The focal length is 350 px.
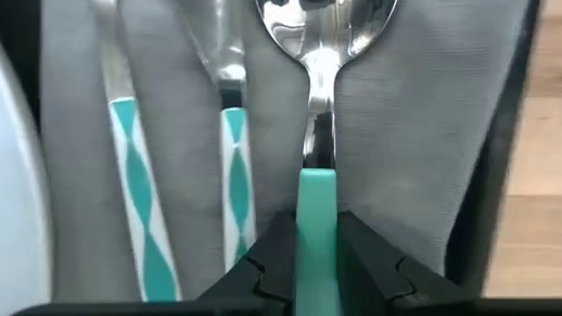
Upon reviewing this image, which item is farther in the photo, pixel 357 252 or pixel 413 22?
pixel 413 22

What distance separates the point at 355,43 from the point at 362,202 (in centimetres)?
4.8

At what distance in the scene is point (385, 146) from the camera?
0.110 metres

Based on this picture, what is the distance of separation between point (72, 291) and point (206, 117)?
0.218 feet

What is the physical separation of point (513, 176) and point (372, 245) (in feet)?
0.228

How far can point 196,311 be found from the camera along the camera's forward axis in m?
0.034

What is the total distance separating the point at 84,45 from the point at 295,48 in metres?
0.059

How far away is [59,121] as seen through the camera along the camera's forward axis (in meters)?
0.099

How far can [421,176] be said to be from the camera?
0.113 meters

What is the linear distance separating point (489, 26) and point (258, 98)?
7.3cm

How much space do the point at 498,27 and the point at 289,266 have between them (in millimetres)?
96

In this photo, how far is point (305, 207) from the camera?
0.101m

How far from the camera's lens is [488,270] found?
0.397ft

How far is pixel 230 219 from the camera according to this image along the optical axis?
0.109m

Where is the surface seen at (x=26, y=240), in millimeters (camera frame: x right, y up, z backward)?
(-75, -24, -104)

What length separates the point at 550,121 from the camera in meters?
0.115

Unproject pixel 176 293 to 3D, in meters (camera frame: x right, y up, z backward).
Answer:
(-0.033, -0.043, -0.111)

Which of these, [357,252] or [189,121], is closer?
[357,252]

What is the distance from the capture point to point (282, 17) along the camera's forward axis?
0.336 feet

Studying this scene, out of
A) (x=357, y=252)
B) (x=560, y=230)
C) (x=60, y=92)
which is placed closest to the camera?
(x=357, y=252)

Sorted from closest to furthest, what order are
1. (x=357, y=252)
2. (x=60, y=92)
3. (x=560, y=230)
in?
(x=357, y=252) → (x=60, y=92) → (x=560, y=230)

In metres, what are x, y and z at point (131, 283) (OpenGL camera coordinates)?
(-0.047, -0.040, -0.110)
